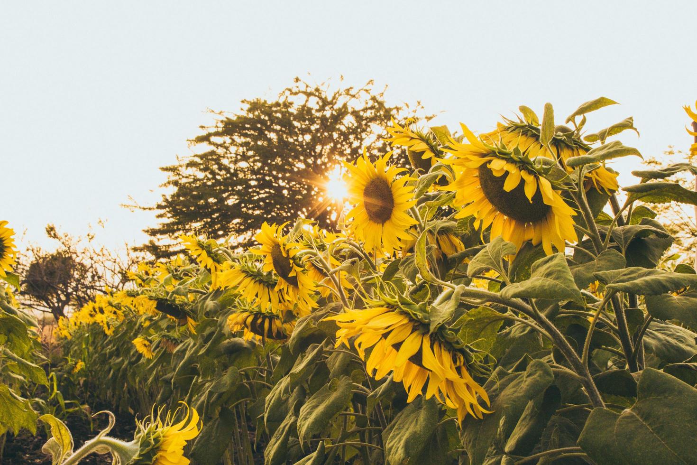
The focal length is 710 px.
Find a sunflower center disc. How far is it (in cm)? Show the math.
Position in the image: (511, 198)
Edge pixels: (479, 175), (543, 218)
Apparent size = sqrt((543 - 479)^2 + (218 - 175)^2) = 77 px
Real size ≈ 13.6 cm
Distance = focal length * real size / apparent size = 710 * 13.6 / 77 = 125.4 cm
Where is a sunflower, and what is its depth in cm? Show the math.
Position in the image: (412, 356)
Edge pixels: (342, 313), (489, 412)
Apparent size = sqrt((489 - 342)^2 + (412 - 313)^2) = 177 px
Real size ≈ 27.9 cm
Distance = focal length * real size / apparent size = 710 * 27.9 / 177 = 111.9 cm
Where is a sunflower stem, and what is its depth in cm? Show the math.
Position in the image: (553, 335)
Edge pixels: (468, 288), (604, 404)
Apparent size = sqrt((604 - 468)^2 + (404 - 288)^2) = 179 px
Real size ≈ 28.6 cm
Distance = focal length * real size / apparent size = 710 * 28.6 / 179 = 113.4 cm
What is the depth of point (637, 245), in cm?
130.2
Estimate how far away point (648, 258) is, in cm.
127.8
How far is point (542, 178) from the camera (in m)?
1.154
